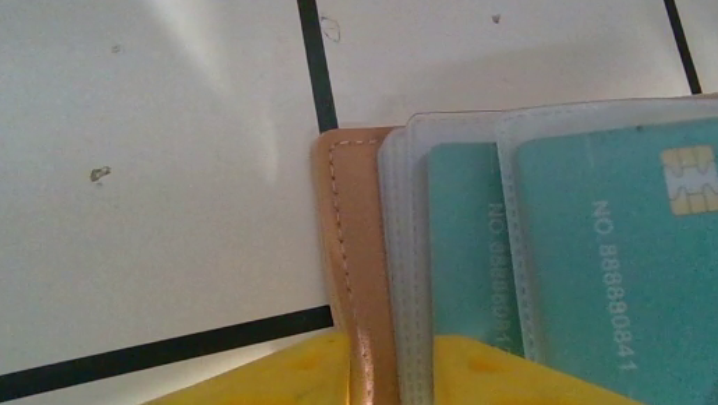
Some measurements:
**Question:** pointing at the teal credit card at pixel (473, 284): required horizontal and vertical move
(in inches) Answer in a sentence.
**Answer:** Relative to where the gripper currently aims, the teal credit card at pixel (473, 284) lies 0.6 in to the right and 0.4 in up.

